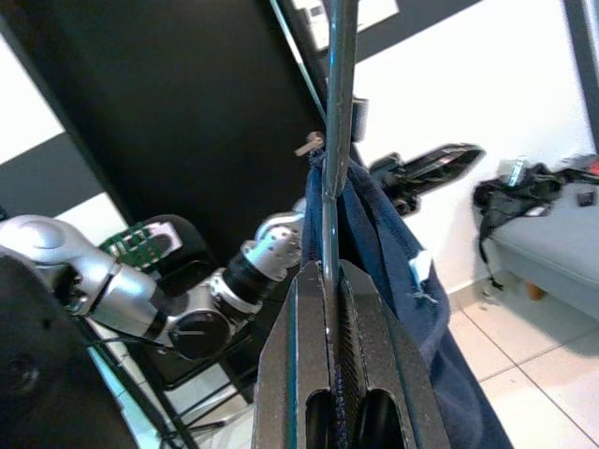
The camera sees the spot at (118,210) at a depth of 111.2 cm.
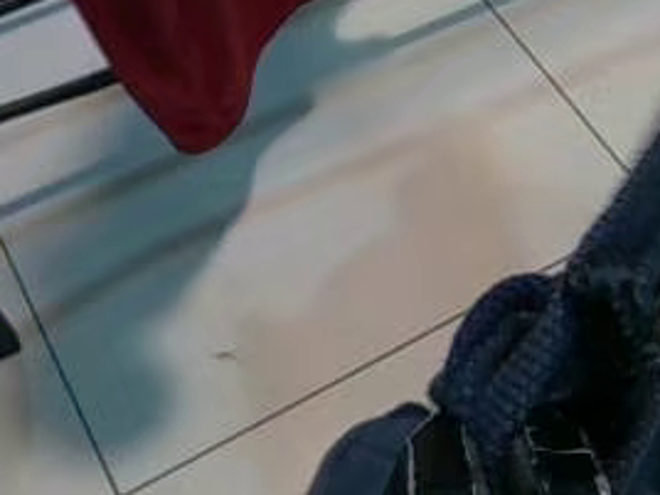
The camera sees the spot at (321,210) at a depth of 94.4 cm.
